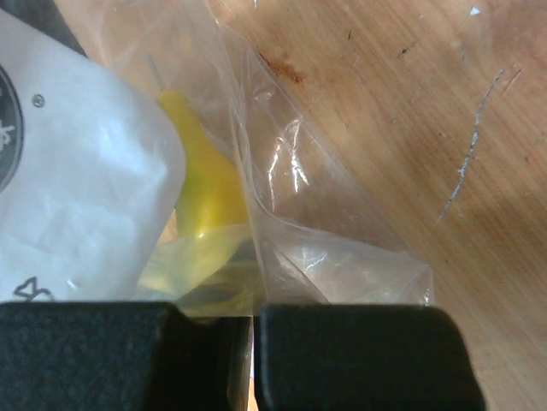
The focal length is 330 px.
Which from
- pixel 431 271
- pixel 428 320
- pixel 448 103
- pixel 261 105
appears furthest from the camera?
pixel 261 105

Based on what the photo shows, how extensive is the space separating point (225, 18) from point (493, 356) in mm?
154

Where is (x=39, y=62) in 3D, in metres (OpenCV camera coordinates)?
(-0.066, -0.040, 0.093)

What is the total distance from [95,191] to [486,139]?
113mm

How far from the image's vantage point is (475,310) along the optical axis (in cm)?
10.4

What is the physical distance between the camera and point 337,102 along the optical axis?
112 millimetres

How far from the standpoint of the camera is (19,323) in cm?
3.2

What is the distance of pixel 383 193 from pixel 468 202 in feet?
0.09

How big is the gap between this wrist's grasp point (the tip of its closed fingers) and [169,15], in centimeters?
11.2

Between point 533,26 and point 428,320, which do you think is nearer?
point 428,320

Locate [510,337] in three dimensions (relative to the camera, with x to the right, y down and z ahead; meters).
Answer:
(0.073, 0.041, 0.100)

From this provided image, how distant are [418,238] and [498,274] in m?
0.02

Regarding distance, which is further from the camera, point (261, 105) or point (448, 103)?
point (261, 105)

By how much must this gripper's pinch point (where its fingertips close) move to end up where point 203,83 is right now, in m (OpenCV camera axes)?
(-0.024, -0.073, 0.000)

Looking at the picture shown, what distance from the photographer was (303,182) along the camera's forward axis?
13.4cm

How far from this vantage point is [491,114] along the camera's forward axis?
8.4 cm

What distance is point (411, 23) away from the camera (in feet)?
0.29

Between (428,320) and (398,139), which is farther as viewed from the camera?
(398,139)

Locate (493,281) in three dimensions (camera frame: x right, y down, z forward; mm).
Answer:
(66, 23, 97)

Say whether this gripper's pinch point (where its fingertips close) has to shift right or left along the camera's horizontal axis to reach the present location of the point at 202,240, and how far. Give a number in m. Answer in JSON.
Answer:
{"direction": "left", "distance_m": 0.021}

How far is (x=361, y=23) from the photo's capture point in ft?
0.32

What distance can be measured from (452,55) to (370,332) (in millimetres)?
83

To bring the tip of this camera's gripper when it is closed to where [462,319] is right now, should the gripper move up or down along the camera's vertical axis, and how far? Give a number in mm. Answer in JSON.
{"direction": "down", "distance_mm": 19}

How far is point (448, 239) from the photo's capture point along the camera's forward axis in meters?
0.10

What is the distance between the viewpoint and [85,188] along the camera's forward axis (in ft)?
0.33

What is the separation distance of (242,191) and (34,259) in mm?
76

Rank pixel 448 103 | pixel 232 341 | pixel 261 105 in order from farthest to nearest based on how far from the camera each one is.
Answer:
1. pixel 261 105
2. pixel 448 103
3. pixel 232 341
